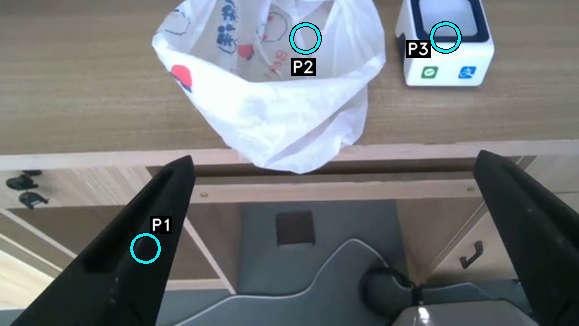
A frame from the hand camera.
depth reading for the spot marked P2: 20 in
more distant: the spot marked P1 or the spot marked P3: The spot marked P3
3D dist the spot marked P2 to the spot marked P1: 19 in
